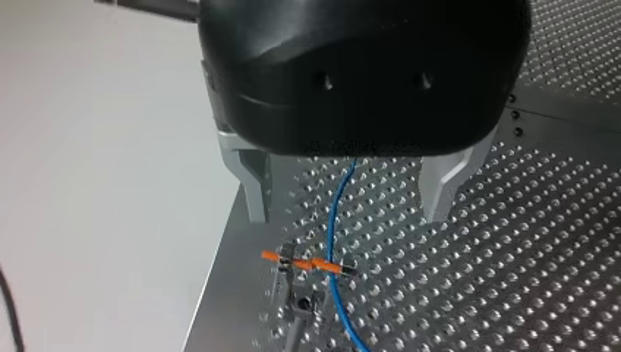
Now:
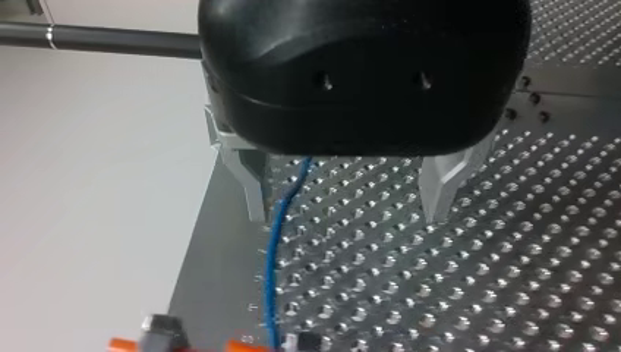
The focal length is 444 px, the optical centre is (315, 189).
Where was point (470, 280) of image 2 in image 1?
[458, 259]
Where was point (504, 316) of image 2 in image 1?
[479, 286]
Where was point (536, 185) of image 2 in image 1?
[518, 191]
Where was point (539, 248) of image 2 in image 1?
[511, 240]
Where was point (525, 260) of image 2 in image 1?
[499, 248]
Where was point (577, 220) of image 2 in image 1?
[543, 222]
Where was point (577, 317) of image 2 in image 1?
[531, 292]
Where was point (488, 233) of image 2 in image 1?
[475, 226]
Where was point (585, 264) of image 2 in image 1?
[543, 255]
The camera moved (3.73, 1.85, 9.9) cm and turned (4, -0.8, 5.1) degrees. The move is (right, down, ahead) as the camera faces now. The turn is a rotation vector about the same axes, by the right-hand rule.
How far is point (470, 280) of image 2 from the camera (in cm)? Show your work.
Match in image 1: (458, 259)
Lens distortion: small
With the camera's turn undone = (458, 259) rotated by (-4, 0.8, -5.1) degrees = (474, 278)
Shift in x = 474 - 470 = 4 px, too small to triangulate
Estimated depth ~ 28.4 cm
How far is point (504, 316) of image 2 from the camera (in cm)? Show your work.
Match in image 1: (479, 286)
Lens distortion: small
With the camera's turn undone = (479, 286) rotated by (-4, 0.8, -5.1) degrees = (498, 304)
Shift in y = 304 - 316 = -12 px
Pixels from centre = 304 - 189 = 115 px
Depth = (focal length * move down - pixels from centre * move ahead) / shift = (444 * 1.85 - 115 * 9.9) / (-12) = (821.4 - 1138.5) / (-12) = -317.1 / (-12) = 26.4 cm
